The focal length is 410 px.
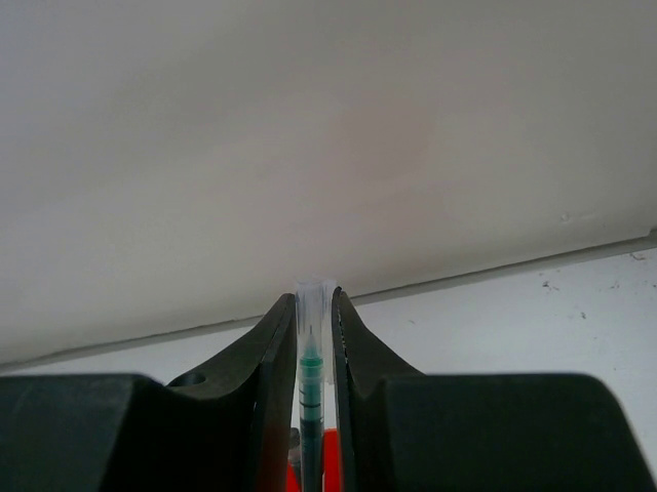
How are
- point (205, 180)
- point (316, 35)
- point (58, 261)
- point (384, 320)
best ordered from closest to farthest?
point (316, 35)
point (205, 180)
point (384, 320)
point (58, 261)

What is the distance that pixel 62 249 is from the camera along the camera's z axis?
1.600 ft

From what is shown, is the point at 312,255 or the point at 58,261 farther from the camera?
the point at 58,261

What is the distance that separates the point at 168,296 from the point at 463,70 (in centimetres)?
42.6

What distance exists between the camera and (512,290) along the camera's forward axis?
39.0 cm

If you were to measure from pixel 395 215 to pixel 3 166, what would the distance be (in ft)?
1.338

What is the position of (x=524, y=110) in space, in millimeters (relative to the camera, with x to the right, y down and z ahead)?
(154, -111, 321)

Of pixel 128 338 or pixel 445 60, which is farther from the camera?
pixel 128 338

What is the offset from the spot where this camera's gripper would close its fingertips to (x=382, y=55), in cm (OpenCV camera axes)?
(4.5, -16.6, 15.8)

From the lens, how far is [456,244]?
41.5 centimetres

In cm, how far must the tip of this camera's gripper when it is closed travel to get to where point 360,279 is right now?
31.6

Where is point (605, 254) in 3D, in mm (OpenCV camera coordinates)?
(263, 6, 384)

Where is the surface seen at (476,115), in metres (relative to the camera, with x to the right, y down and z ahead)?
(0.119, -0.109, 0.328)

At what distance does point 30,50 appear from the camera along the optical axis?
33.4 centimetres

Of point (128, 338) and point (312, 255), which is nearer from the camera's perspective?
point (312, 255)

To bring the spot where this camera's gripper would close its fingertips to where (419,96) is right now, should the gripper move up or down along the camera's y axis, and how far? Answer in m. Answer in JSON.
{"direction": "up", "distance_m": 0.141}

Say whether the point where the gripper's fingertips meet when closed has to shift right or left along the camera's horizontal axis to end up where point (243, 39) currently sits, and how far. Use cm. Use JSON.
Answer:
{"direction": "left", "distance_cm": 6.1}

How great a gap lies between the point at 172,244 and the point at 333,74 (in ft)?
0.871

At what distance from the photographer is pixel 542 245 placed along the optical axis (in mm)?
404

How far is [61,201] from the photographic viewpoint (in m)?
0.438

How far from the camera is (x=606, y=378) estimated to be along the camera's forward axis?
0.298 meters

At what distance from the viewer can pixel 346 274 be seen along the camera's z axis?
460 mm

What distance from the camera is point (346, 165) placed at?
1.217ft

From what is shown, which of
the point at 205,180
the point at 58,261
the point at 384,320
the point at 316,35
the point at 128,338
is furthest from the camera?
the point at 128,338

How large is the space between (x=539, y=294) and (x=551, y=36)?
0.217 metres

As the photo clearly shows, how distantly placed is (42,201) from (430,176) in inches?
16.29

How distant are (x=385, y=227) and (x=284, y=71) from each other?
0.175 m
